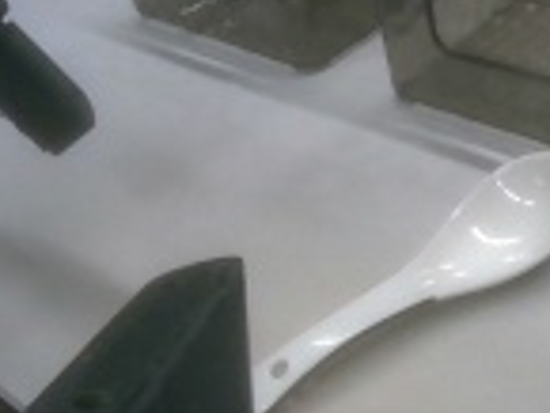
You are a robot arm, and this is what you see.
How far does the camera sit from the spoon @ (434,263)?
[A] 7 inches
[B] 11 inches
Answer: B
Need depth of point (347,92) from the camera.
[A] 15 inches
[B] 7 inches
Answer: A
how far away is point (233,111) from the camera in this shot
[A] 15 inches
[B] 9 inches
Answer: A
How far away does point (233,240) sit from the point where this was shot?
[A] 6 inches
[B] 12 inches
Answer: B
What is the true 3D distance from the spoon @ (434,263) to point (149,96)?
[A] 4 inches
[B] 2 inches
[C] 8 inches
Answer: C
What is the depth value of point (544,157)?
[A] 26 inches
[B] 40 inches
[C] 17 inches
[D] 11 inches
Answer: D
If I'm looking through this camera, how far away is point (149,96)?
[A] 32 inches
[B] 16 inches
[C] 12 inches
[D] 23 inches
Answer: B
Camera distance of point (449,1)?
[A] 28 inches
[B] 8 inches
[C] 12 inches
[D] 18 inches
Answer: C
